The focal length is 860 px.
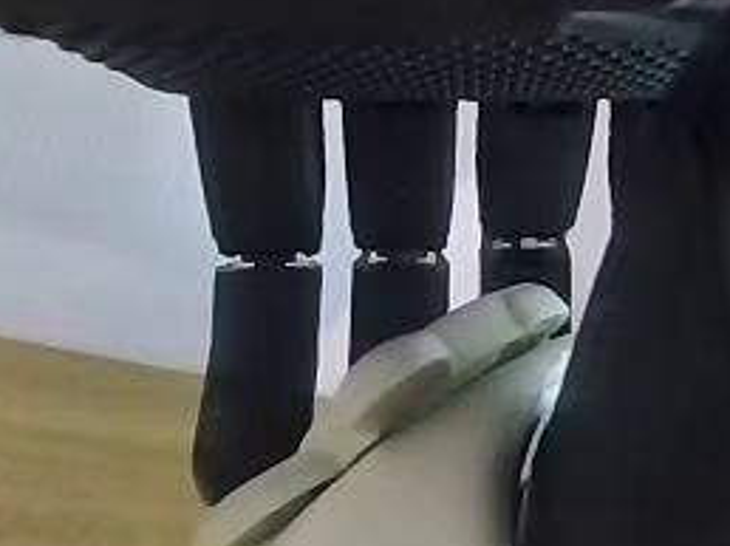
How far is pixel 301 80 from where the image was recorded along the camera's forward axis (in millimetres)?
90

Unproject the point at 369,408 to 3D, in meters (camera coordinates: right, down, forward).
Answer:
(0.001, 0.016, 0.108)

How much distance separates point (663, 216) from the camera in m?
0.06

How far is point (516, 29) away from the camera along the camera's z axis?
0.06 meters

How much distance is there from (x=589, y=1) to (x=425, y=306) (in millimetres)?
82

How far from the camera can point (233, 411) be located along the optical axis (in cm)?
13.7

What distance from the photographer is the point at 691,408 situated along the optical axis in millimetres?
59

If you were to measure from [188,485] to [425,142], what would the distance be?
0.360 feet

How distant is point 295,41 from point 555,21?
0.02m

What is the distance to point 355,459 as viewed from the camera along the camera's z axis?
10.4 centimetres

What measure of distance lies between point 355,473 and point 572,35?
0.162 feet

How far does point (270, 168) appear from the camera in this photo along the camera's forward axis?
0.427 feet

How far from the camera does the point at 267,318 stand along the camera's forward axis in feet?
0.47

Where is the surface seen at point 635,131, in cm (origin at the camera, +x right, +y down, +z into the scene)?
(2.5, -1.3, 7.6)

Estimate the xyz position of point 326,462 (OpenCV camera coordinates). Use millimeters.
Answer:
(-4, 22, 106)

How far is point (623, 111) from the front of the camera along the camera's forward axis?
0.09 m

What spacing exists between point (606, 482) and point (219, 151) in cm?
8.0
